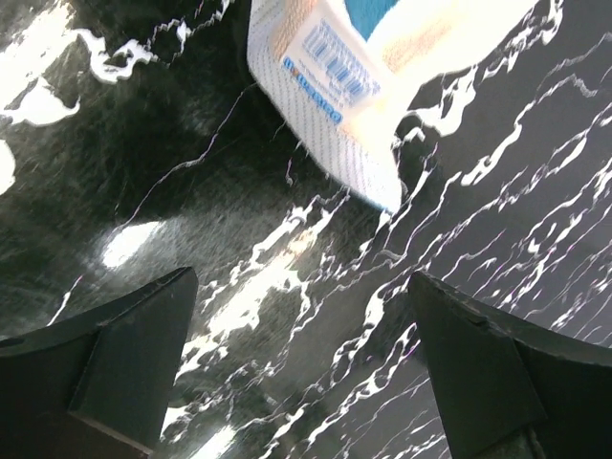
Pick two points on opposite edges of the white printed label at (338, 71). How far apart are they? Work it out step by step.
Physical span ≈ 3.4 cm
Opposite edges: (303, 23), (365, 107)
Apparent span = √((365 - 303)² + (107 - 23)²) = 104 px
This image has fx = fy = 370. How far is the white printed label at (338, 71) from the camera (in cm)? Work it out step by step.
Distance from the camera = focal length · physical span / apparent span = 370 · 3.4 / 104 = 12.1 cm
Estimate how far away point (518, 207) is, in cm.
27.4
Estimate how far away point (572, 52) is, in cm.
23.0
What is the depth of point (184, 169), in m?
0.17
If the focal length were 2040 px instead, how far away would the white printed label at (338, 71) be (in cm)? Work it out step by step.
Distance from the camera = focal length · physical span / apparent span = 2040 · 3.4 / 104 = 66.7 cm
